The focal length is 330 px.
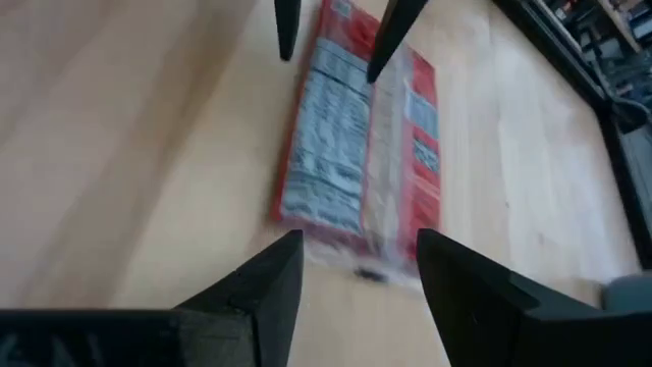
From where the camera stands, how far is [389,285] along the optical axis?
0.551 feet

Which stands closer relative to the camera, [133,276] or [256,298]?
[256,298]

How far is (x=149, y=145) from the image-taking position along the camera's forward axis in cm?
12.2

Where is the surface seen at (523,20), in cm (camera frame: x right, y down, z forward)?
(25.3, -21.3, 42.2)

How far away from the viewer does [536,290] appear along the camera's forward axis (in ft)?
0.21

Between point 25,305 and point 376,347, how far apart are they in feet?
0.42

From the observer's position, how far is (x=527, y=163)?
31.6cm

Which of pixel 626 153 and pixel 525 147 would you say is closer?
pixel 525 147

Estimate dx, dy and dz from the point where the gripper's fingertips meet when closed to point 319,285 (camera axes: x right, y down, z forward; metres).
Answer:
(-0.014, 0.026, 0.036)

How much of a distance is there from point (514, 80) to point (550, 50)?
14.3cm

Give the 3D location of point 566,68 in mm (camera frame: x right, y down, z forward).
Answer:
(346, -168, 471)

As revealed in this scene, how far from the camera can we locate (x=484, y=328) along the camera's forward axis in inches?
2.70

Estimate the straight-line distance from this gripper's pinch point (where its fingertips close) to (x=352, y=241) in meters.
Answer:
0.05

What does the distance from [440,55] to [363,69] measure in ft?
0.38

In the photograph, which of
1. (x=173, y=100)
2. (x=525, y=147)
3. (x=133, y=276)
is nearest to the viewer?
(x=133, y=276)

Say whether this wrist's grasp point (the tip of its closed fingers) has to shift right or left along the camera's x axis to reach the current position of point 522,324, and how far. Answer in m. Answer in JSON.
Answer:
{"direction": "right", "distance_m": 0.023}

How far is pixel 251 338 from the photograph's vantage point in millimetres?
56

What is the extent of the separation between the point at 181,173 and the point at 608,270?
0.43 meters

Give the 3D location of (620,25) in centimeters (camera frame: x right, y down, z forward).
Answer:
(226.1, -122.9, 252.1)

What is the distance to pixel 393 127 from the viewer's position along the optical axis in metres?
0.21

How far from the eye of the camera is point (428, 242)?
96mm

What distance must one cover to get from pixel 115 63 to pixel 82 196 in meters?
0.05

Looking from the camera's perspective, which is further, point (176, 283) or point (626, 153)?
point (626, 153)

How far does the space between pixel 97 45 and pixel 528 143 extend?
0.36 m

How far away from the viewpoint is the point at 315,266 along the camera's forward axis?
0.15 meters

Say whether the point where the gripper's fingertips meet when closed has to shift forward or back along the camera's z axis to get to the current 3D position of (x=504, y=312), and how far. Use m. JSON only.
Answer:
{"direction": "back", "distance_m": 0.048}

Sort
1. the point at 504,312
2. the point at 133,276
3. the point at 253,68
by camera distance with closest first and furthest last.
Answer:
the point at 504,312
the point at 133,276
the point at 253,68
